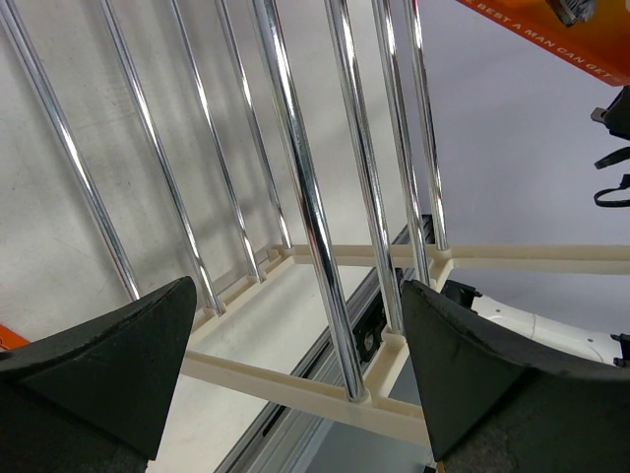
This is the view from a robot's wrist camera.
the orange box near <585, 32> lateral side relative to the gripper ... right
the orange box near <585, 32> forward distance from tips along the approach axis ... 17.1 centimeters
